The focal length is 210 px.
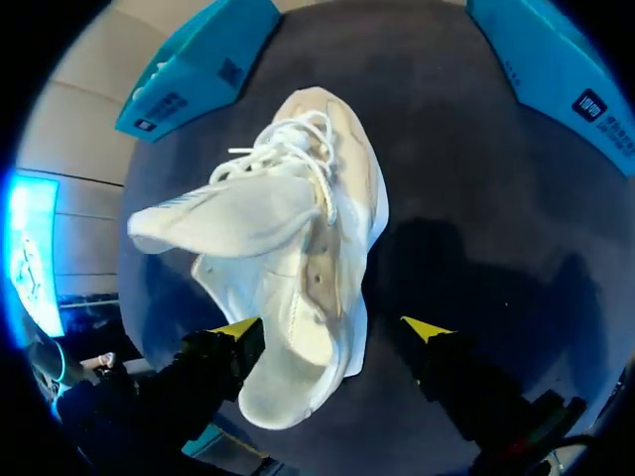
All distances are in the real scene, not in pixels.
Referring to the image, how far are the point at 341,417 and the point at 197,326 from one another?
10.08 inches

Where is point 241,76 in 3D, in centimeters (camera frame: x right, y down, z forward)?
(-14.9, -27.6, 23.8)

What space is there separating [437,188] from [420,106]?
0.097 meters

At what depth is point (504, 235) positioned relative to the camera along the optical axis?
0.499ft

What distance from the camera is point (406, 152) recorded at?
0.182m

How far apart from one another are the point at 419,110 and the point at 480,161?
0.084m

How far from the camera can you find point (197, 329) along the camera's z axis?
269mm

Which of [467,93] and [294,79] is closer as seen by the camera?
[467,93]

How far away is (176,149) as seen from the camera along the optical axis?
0.304m

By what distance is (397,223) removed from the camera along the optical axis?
0.609 feet

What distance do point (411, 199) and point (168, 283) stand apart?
0.413m

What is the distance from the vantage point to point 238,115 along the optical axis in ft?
0.819

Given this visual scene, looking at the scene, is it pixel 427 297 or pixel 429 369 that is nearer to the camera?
pixel 429 369

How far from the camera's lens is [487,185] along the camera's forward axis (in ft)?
0.517

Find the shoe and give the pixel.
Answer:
(298, 267)

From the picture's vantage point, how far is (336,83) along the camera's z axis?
0.204 meters

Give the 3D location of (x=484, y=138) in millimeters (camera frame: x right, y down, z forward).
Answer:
(161, -111, 156)

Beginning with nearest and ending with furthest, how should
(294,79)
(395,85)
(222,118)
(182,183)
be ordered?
(395,85) < (294,79) < (222,118) < (182,183)
